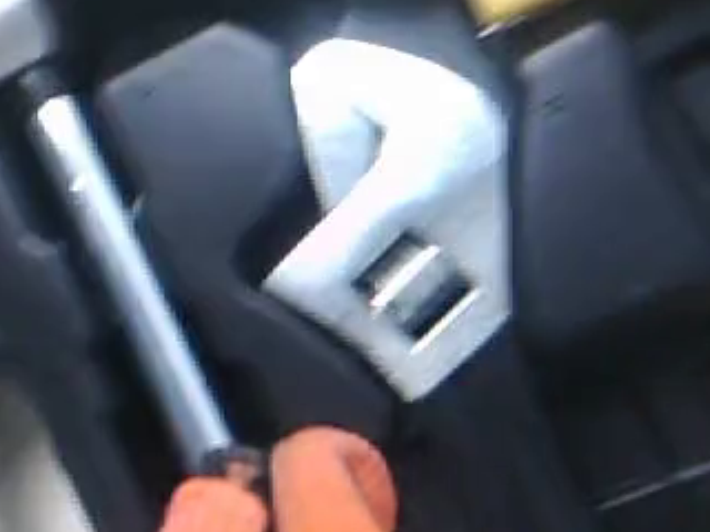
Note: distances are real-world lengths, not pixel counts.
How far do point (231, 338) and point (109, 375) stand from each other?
0.023m

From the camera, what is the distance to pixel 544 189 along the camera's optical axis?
0.184m

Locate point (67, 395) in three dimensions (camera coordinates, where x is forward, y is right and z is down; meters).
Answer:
(0.192, -0.051, 0.023)

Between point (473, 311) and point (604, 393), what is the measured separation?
0.028m

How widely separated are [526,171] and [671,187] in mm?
23

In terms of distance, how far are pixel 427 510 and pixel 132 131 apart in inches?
3.37

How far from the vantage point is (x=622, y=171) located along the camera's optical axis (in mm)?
183

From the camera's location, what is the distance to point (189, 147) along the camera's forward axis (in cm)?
19.5

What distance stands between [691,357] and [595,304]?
0.022 m

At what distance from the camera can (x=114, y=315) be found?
7.68 inches

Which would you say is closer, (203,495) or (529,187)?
(203,495)

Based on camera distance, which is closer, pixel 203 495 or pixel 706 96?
pixel 203 495

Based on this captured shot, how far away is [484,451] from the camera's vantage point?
0.187 metres

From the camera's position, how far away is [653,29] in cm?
19.1

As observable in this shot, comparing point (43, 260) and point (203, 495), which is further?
point (43, 260)

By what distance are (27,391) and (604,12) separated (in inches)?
4.74

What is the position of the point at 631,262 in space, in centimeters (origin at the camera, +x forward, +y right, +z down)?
(18.1, 4.4, -0.1)

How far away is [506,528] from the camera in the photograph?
18.5 cm

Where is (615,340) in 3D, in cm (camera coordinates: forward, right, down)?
(18.4, 4.3, 1.2)

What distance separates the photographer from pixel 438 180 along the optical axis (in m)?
0.189

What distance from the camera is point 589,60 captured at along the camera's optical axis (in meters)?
0.185
